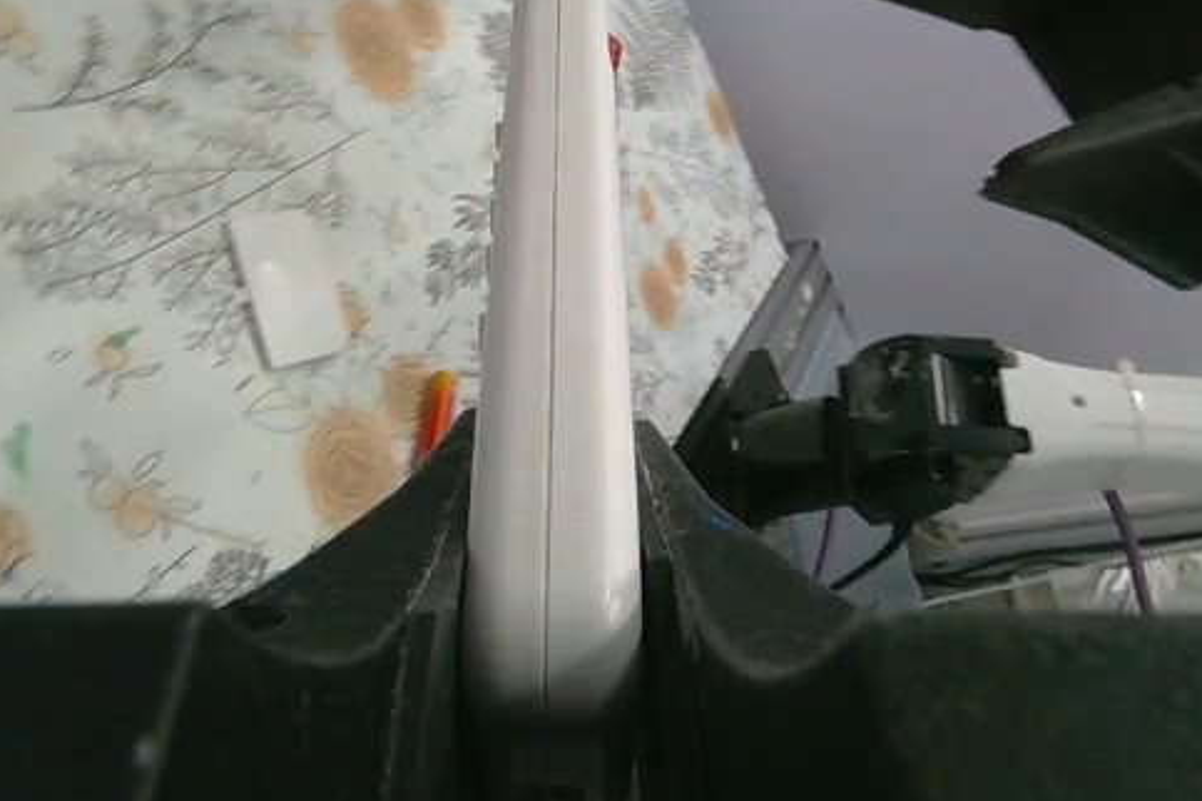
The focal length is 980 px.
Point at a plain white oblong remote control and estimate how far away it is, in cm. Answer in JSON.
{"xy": [553, 508], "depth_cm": 9.2}
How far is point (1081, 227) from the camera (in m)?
0.211
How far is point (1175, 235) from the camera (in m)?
0.221
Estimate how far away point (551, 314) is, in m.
0.110
